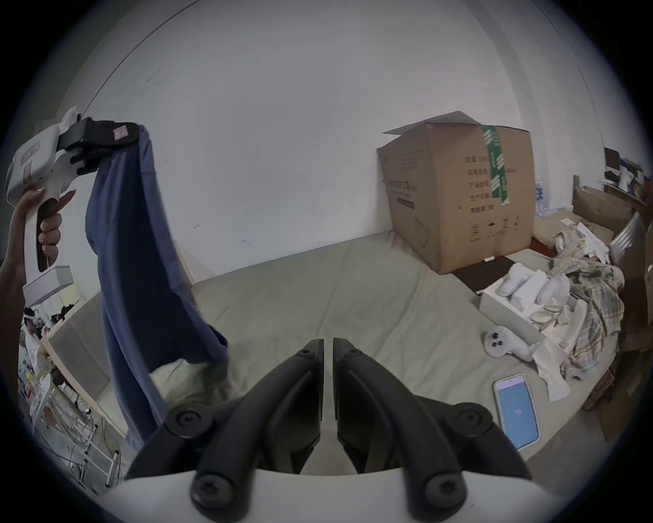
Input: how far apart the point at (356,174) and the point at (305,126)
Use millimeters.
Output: 408 mm
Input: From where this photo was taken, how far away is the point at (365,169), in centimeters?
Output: 102.2 cm
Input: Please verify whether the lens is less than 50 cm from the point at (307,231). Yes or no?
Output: No
